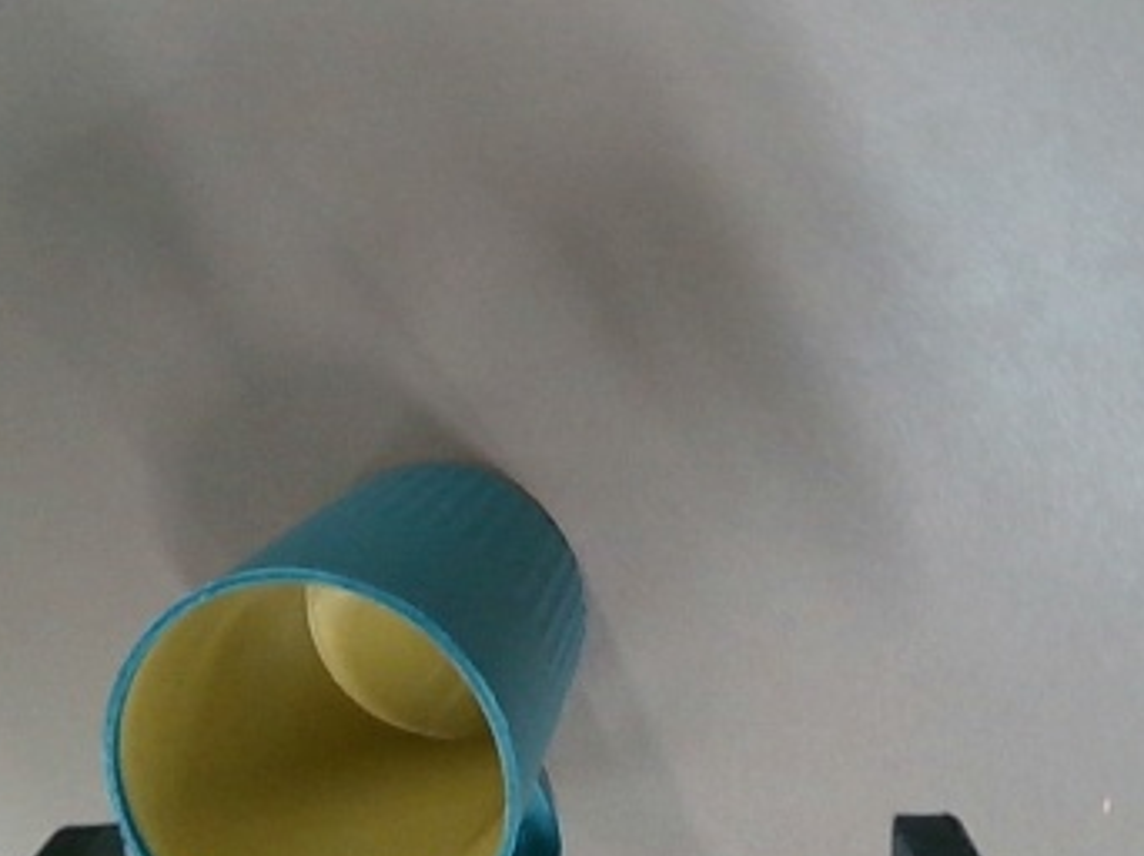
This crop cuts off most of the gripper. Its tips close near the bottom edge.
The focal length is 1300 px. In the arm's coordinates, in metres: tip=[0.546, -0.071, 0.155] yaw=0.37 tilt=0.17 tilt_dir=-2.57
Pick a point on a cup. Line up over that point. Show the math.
Cup: at (332, 723)
Going straight down, the gripper lands at: (654, 517)
Gap right in the picture ~ -0.076 m
Gap up in the picture ~ -0.049 m
Picture right, in the arm's axes = (cos(yaw), sin(yaw)) = (cos(0.37), sin(0.37)) = (0.932, 0.362)
Picture up, in the arm's axes = (-sin(yaw), cos(yaw)) = (-0.362, 0.932)
Move = gap right * picture right + gap up * picture up = -0.076 * (0.932, 0.362) + (-0.049) * (-0.362, 0.932) = (-0.053, -0.073) m
Goal = tip + move = (0.546, -0.071) + (-0.053, -0.073) = (0.493, -0.144) m
Length of the move = sqrt((-0.053)**2 + (-0.073)**2) = 0.090 m
Already lined up (within 0.02 m)? 0.090 >= 0.02, so no
